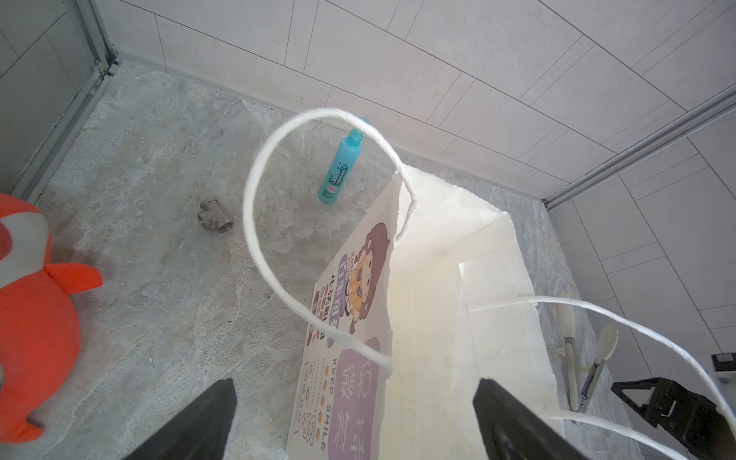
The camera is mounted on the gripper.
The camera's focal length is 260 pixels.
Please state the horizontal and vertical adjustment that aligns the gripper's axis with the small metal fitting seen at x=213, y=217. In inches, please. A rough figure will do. Left 8 inches, down 2 inches.
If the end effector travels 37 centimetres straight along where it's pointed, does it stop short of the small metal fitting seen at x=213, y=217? No.
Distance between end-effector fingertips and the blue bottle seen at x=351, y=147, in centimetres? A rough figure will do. 35 centimetres.
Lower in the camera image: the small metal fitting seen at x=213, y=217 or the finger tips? The finger tips.
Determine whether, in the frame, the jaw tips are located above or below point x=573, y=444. Above.
